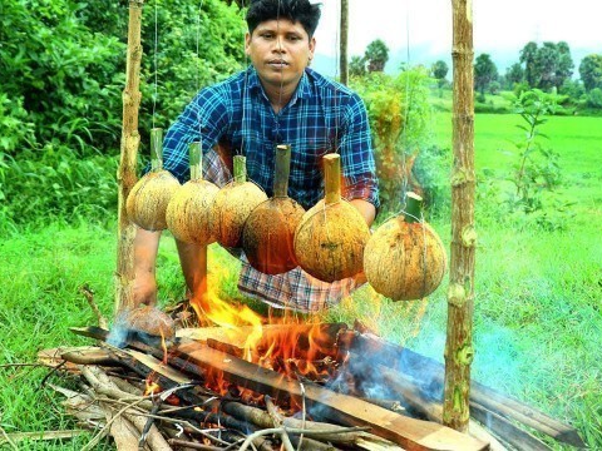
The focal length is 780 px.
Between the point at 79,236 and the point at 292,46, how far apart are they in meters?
2.85

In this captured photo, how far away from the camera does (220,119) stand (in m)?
3.69

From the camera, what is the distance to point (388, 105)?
242 inches

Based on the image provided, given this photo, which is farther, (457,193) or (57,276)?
(57,276)

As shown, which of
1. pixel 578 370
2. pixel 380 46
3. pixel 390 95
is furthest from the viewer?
pixel 390 95

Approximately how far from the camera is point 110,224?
6147 mm

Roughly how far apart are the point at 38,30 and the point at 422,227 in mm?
5179

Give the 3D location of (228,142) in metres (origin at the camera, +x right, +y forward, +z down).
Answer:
(-0.35, 3.84, -0.41)

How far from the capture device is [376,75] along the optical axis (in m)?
6.50

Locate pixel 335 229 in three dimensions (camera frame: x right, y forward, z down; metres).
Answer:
(0.10, 2.20, 0.01)

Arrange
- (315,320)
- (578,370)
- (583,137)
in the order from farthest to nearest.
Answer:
(583,137)
(315,320)
(578,370)

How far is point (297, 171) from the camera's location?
12.6ft

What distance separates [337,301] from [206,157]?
1.11 metres

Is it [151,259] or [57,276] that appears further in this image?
[57,276]

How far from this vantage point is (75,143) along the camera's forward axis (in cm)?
698

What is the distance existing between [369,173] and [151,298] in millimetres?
1165

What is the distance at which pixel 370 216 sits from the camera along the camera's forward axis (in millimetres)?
3240

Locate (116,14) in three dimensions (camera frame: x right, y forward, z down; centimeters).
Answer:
(-178, 754, -203)

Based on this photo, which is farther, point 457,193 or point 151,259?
point 151,259

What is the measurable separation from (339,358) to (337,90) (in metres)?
1.33

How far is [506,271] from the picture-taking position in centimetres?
465

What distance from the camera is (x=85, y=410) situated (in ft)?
9.94

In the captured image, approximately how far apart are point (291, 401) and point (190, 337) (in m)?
0.68
